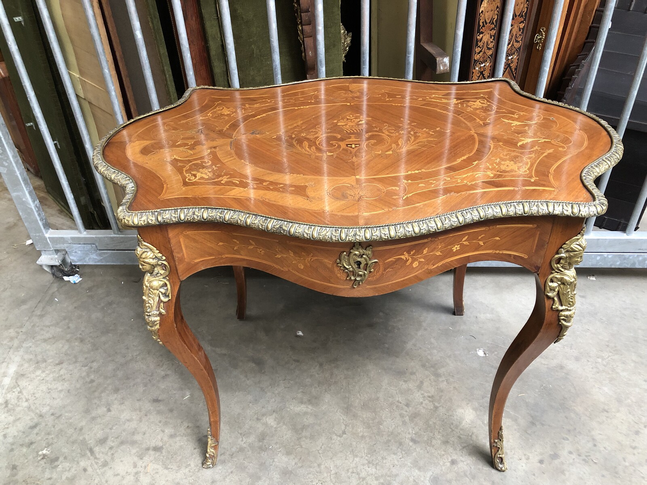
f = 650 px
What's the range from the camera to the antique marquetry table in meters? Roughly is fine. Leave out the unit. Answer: 1.3
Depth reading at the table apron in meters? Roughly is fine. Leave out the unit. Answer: 1.3
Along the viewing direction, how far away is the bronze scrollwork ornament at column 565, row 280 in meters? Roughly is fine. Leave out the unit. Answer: 1.3
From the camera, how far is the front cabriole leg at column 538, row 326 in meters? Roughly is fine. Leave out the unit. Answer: 1.4
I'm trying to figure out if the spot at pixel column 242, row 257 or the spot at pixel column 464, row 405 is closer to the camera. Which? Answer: spot at pixel column 242, row 257
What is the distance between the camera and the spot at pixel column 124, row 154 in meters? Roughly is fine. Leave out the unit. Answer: 1.4
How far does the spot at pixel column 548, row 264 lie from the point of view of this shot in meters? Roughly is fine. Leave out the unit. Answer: 1.3
